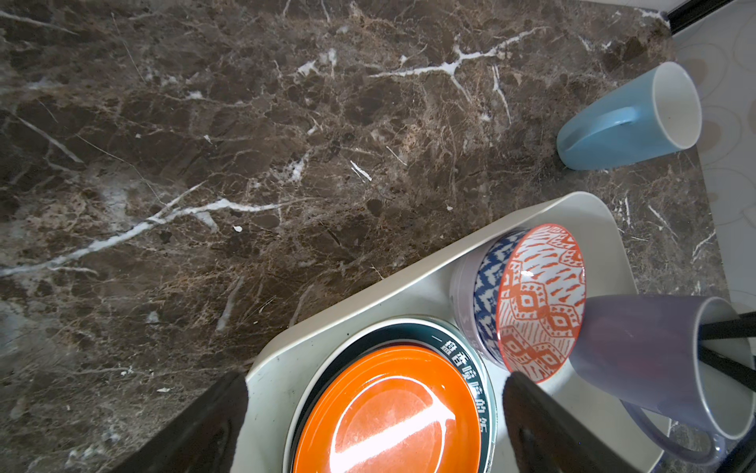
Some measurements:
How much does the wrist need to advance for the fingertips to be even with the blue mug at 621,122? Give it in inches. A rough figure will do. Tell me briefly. 8 inches from the fingertips.
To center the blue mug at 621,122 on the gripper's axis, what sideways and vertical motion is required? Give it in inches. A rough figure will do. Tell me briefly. Roughly 9 inches to the right and 3 inches up.
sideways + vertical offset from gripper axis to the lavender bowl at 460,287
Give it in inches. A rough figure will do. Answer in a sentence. Move the gripper 3 inches to the right and 2 inches down.
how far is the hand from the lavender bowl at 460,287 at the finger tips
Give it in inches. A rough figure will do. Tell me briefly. 6 inches.
